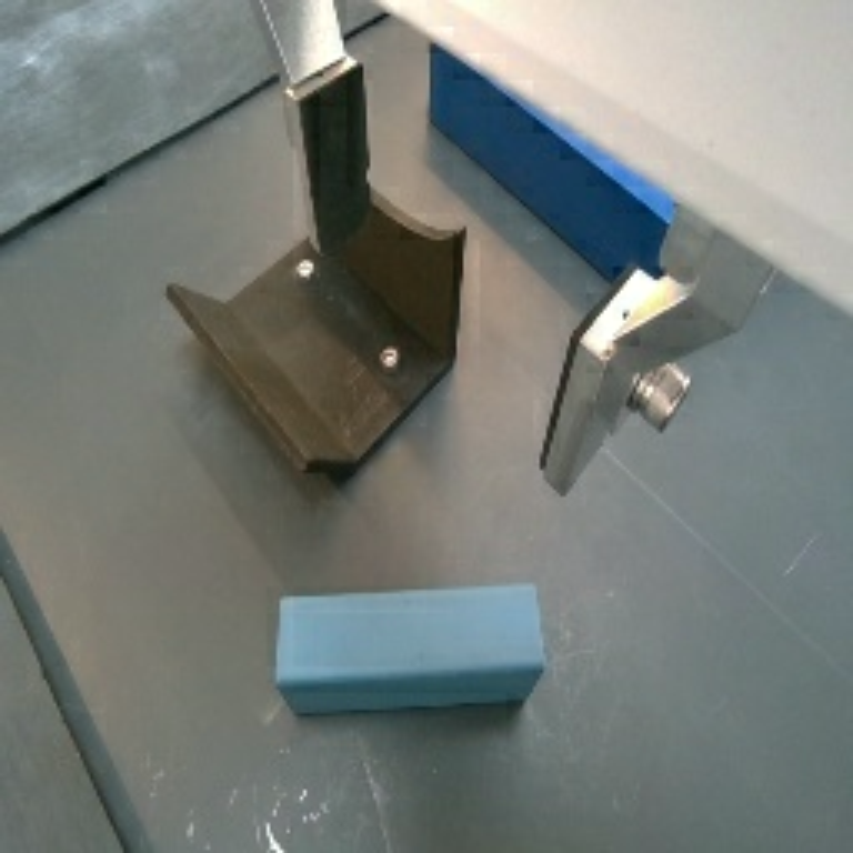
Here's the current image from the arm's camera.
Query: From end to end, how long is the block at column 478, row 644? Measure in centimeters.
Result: 9.9
